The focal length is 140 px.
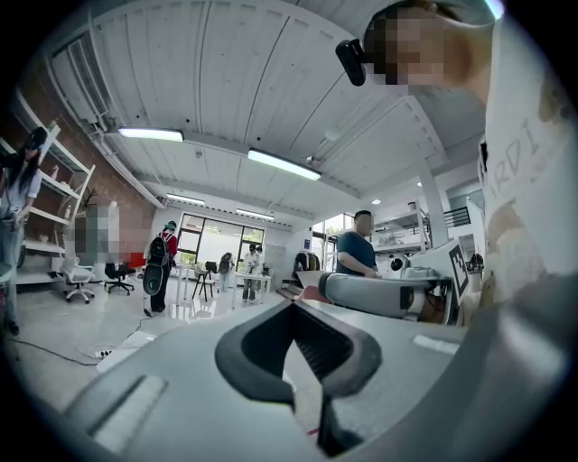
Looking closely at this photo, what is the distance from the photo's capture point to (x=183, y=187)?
3079mm

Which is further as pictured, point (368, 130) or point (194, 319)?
point (194, 319)

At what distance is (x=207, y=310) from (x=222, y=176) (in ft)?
9.552

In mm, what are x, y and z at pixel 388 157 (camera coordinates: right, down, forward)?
(1635, -1241, 1810)

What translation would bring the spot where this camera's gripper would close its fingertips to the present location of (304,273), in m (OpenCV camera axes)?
(0.533, 1.556, 4.914)

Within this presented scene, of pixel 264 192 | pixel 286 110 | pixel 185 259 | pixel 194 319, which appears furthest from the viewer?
pixel 185 259

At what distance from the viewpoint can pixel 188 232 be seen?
474.9cm

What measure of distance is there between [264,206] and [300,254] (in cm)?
298.5

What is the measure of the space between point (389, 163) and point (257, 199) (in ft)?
11.033

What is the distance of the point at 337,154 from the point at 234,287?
10.957 ft

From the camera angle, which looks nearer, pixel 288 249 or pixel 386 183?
pixel 386 183

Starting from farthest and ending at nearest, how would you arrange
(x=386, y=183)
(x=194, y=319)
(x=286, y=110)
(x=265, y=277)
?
(x=265, y=277) > (x=386, y=183) > (x=194, y=319) > (x=286, y=110)

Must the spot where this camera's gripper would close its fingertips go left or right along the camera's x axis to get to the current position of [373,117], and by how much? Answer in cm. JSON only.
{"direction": "right", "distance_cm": 103.2}

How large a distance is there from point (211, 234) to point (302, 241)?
4052 mm

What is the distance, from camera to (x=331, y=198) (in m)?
3.428

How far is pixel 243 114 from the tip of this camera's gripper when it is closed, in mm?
2174

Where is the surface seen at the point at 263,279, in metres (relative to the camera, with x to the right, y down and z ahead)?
(-0.606, 1.060, 2.894)

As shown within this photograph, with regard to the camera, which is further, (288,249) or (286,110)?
(288,249)

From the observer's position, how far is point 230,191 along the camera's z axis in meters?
3.547

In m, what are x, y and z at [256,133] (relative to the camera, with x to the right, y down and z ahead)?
(-0.501, -1.462, 1.743)

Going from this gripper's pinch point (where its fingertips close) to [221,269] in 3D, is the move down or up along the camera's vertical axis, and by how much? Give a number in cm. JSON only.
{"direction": "down", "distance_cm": 110.2}

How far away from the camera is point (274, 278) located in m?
5.188

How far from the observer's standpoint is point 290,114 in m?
1.413

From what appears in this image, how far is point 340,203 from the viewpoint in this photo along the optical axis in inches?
139.10

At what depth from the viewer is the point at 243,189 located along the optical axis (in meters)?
3.428

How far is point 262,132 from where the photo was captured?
67.55 inches

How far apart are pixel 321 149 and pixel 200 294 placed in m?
4.228
